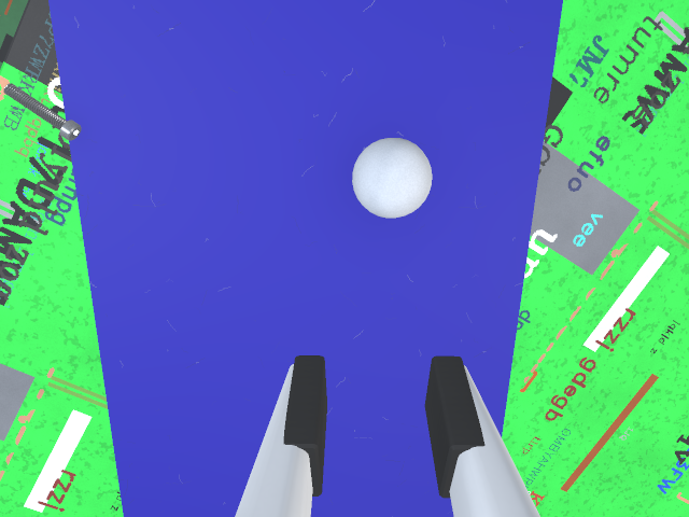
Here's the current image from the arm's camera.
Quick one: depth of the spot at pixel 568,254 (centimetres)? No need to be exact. 26 cm.
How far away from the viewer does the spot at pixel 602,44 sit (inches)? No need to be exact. 9 in.
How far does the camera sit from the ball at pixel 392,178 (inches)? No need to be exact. 8 in.
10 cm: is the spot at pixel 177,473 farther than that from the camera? Yes.
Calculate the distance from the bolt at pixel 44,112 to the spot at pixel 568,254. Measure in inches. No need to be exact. 12 in.
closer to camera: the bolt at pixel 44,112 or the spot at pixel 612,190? The bolt at pixel 44,112.
